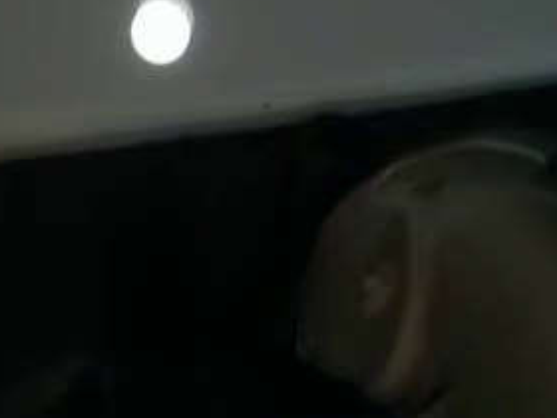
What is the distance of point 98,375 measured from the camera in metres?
0.106

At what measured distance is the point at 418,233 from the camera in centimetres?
25.2

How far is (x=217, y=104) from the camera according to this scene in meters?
0.570

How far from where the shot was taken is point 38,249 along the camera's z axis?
0.555 meters

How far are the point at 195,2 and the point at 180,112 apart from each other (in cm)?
7.6

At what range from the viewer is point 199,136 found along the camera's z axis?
22.41 inches

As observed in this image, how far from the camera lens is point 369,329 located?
0.278 meters

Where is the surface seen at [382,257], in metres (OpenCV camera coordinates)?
(0.035, 0.017, 0.277)

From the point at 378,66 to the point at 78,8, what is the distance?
0.213 meters

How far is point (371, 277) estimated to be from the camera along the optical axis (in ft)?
0.937

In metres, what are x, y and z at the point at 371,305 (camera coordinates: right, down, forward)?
(0.032, 0.033, 0.279)

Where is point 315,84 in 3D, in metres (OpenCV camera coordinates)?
(0.026, -0.087, 0.580)

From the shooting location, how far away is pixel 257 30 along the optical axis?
57.3cm

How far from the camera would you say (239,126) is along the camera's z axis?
1.875 feet

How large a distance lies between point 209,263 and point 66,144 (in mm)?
128
